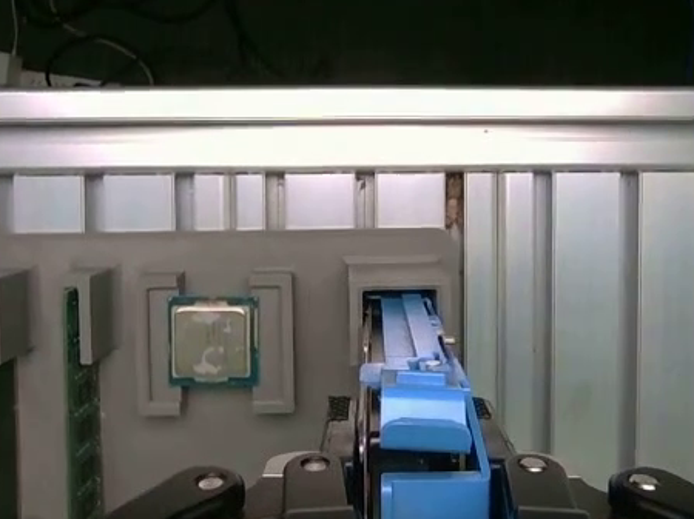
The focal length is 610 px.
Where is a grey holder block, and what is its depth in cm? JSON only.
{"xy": [273, 395], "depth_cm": 25.3}
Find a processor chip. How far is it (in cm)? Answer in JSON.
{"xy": [212, 331], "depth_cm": 24.7}
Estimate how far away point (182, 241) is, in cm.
25.6
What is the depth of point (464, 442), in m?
0.122
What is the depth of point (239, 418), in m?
0.259
